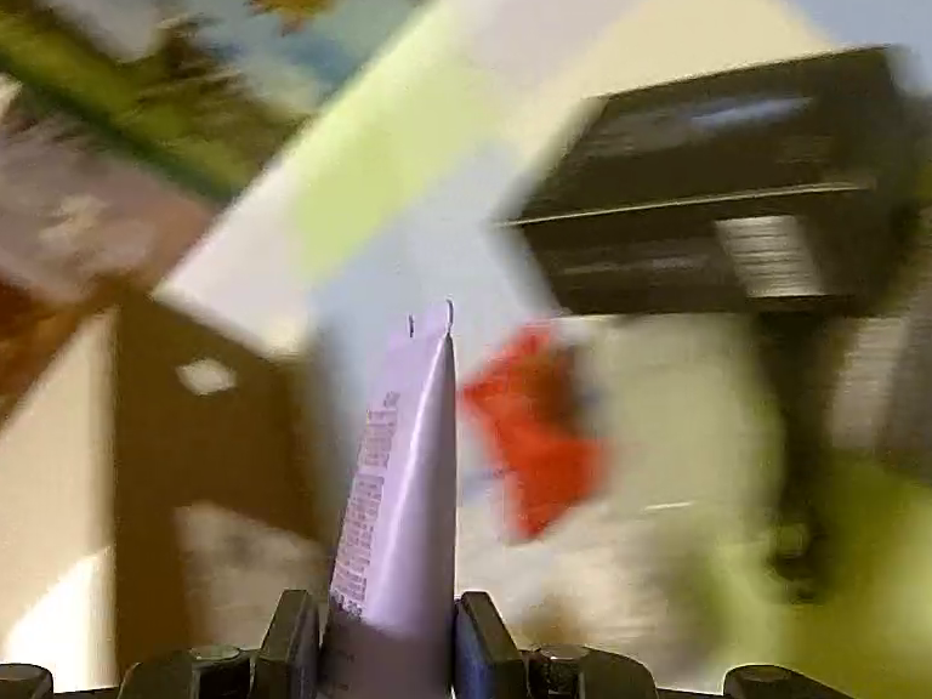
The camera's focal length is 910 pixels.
With respect to the red packet, the black box at pixel x=739, y=200 is positioned to the right in the frame.
The side of the image the black box at pixel x=739, y=200 must move toward to reach the lilac tube is the left.
toward the lilac tube, the camera-relative depth direction for the red packet: closer
